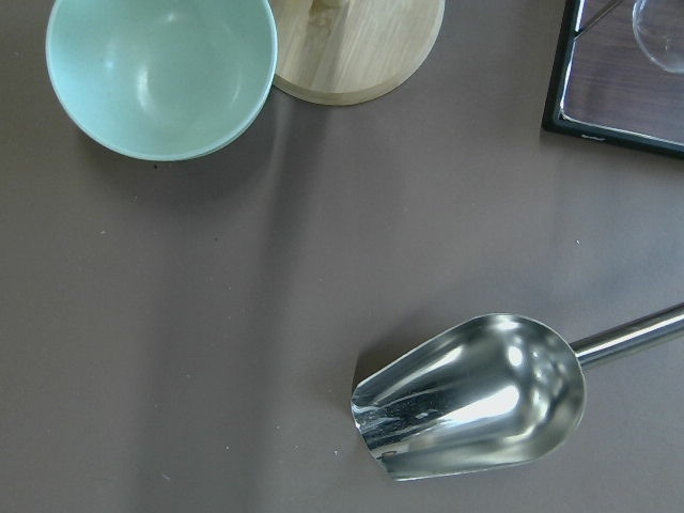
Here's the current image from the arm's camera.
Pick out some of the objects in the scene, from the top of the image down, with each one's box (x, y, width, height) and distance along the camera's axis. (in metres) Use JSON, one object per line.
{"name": "light green bowl", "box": [46, 0, 231, 160], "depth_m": 0.339}
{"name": "round wooden board", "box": [269, 0, 176, 105], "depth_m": 0.341}
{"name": "black framed tray", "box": [542, 0, 142, 156], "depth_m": 0.349}
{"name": "metal scoop", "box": [352, 304, 332, 176], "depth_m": 0.325}

